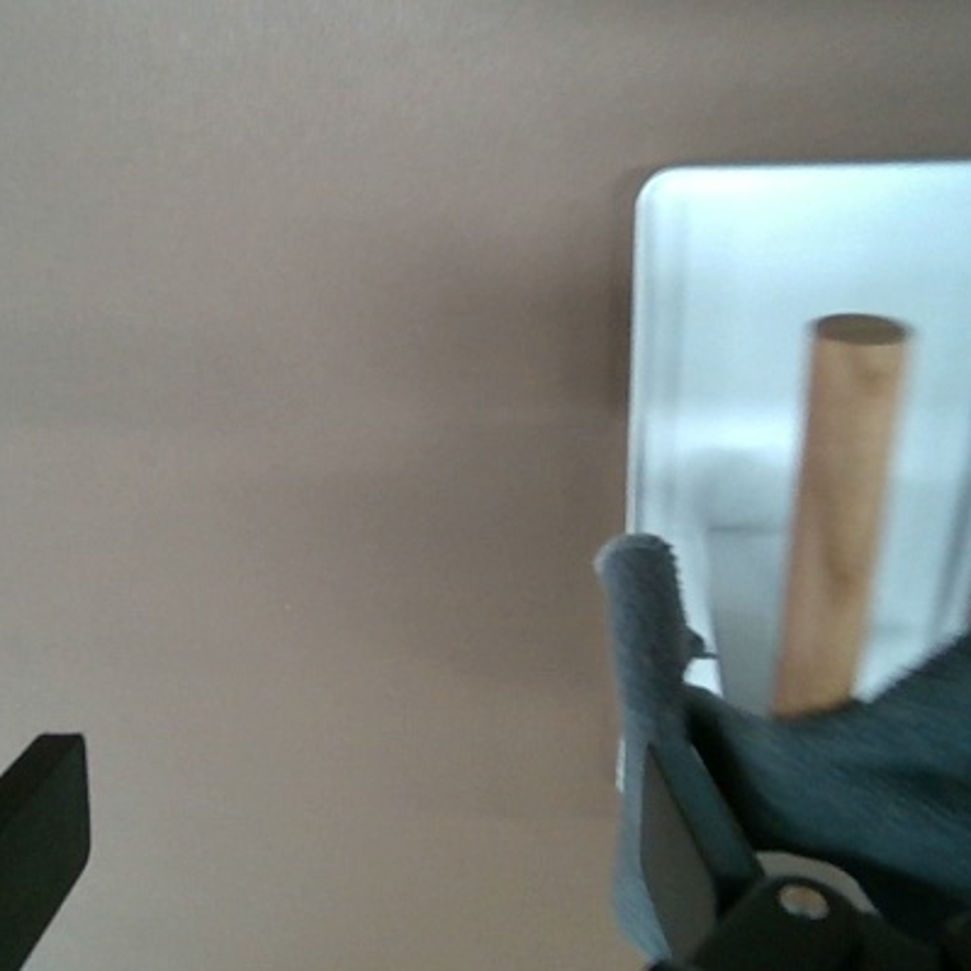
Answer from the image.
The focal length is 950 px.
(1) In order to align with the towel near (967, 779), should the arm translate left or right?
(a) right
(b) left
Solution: a
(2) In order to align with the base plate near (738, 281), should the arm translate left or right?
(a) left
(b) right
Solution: b
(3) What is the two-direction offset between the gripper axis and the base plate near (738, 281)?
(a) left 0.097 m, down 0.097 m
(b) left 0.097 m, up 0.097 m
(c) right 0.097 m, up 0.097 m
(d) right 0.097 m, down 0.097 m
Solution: c
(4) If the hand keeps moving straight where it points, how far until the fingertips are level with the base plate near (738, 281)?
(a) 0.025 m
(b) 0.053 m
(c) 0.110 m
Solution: c
